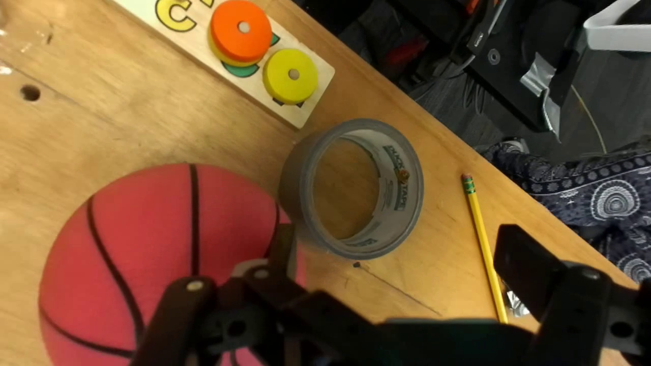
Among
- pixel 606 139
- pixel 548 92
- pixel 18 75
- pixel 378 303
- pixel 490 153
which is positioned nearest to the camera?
pixel 18 75

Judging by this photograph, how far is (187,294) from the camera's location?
0.103 metres

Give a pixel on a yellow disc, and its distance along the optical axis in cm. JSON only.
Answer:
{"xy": [279, 82], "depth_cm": 24.4}

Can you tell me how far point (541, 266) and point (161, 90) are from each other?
0.227m

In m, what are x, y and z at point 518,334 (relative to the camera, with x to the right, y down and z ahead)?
(0.047, 0.037, 0.092)

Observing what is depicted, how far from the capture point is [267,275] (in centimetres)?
11.4

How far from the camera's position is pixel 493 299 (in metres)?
0.344

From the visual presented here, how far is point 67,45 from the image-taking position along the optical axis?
8.59 inches

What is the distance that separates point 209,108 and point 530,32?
0.434 m

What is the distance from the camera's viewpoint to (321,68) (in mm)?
266

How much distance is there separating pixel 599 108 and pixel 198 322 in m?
2.166

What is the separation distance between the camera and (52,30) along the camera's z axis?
0.707 ft

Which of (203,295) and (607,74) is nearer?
(203,295)

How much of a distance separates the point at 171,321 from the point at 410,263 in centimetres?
24.4

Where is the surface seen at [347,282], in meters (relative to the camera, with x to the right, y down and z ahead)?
(0.015, 0.075, 0.287)

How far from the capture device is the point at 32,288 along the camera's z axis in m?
0.212

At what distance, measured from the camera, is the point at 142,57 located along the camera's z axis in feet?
0.766

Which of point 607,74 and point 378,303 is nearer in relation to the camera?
point 378,303

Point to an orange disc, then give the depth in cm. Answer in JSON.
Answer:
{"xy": [231, 35], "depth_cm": 22.2}

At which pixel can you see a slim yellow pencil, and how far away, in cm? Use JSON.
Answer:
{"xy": [482, 239], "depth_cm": 33.2}
